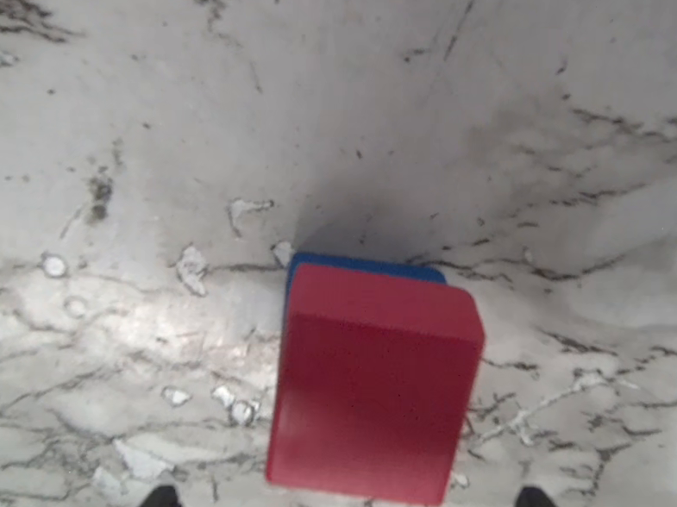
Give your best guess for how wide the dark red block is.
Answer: Somewhere near 3 cm.
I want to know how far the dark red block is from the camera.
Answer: 8 cm.
